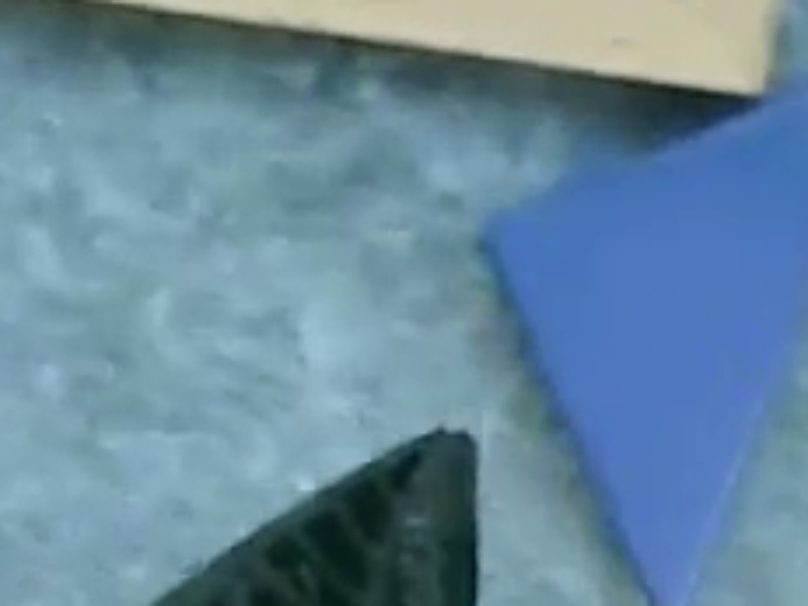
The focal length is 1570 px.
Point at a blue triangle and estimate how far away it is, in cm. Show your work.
Position in the image: (659, 278)
Edges: (496, 221), (793, 346)
Size in pixels = √((793 − 496)² + (346 − 221)²) = 322 px
Actual size ≈ 3.3 cm
Depth = focal length × actual size / size in pixels = 1570 × 3.3 / 322 = 16.1 cm
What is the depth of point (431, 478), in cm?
11.9
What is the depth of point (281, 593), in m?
0.104
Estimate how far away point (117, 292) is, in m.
0.173
